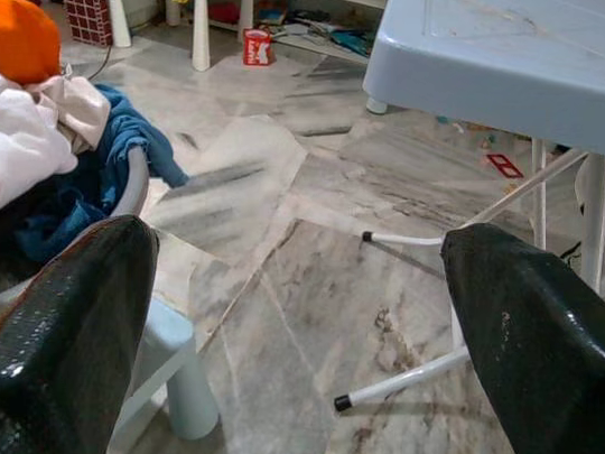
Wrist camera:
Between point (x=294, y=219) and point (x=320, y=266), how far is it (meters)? Roughly 0.184 meters in a straight line.
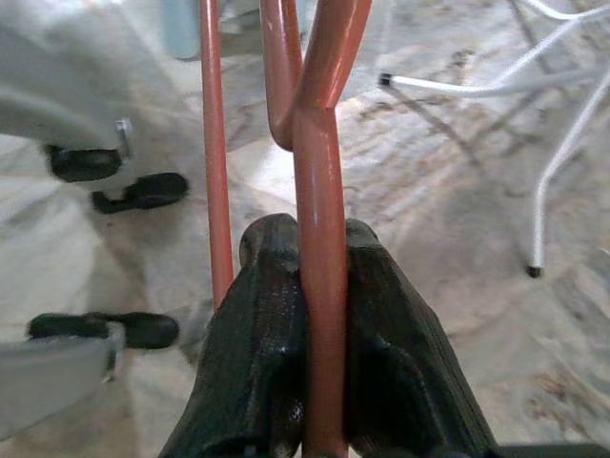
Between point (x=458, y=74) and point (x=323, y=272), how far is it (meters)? Roughly 1.126 meters in a straight line.
